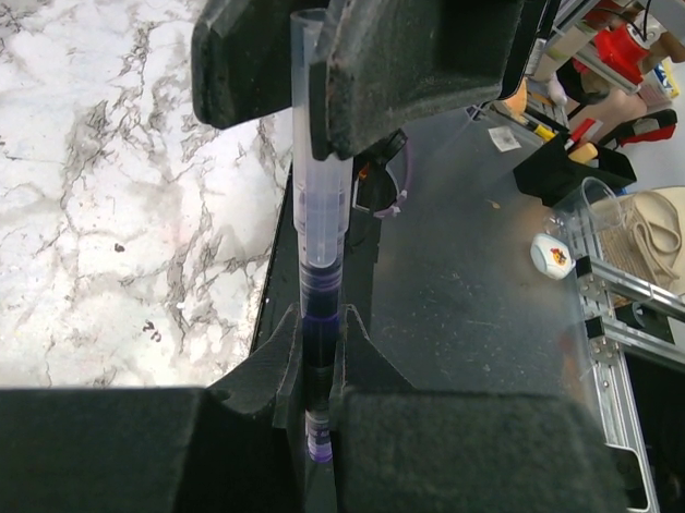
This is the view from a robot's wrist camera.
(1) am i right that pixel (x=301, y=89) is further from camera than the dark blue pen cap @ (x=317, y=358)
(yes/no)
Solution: no
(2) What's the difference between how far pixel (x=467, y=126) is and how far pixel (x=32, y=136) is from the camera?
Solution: 35.0 centimetres
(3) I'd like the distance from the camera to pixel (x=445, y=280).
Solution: 56.7 centimetres
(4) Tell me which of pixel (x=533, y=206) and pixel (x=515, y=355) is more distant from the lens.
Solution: pixel (x=533, y=206)
